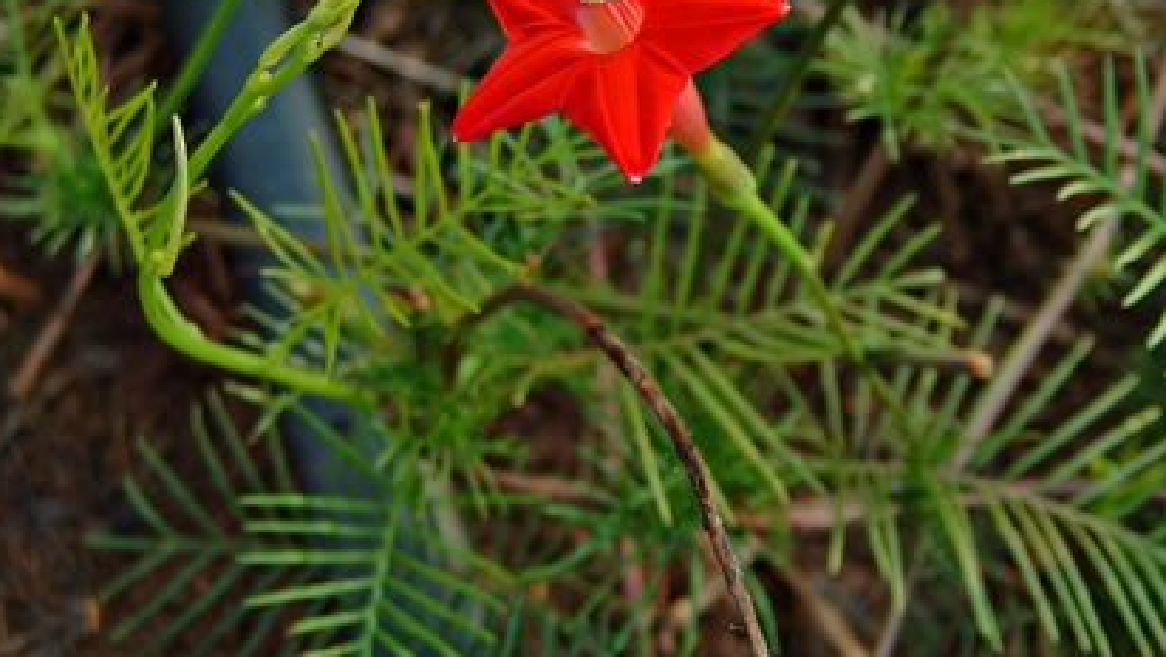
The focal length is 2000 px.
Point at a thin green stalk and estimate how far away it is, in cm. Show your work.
Position in the image: (222, 352)
Opposite edges: (137, 293), (366, 403)
Size in pixels = sqrt((366 - 137)**2 + (403 - 293)**2) = 254 px
True size ~ 1.6 cm
Distance = focal length * true size / size in pixels = 2000 * 1.6 / 254 = 12.6 cm
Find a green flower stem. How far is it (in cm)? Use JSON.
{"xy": [193, 168], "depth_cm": 11.5}
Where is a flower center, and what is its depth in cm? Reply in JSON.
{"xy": [604, 1], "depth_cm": 12.2}
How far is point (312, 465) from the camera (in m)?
0.172
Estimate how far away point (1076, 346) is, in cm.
18.8
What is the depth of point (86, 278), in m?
0.180
